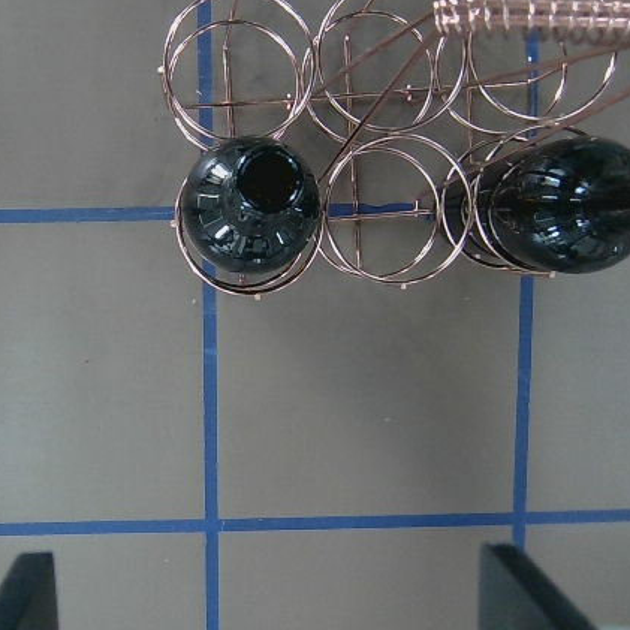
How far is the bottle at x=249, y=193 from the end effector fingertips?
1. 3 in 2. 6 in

2

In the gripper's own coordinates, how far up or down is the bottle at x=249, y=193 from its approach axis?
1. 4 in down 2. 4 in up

2

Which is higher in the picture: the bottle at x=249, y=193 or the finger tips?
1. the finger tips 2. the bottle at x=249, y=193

2

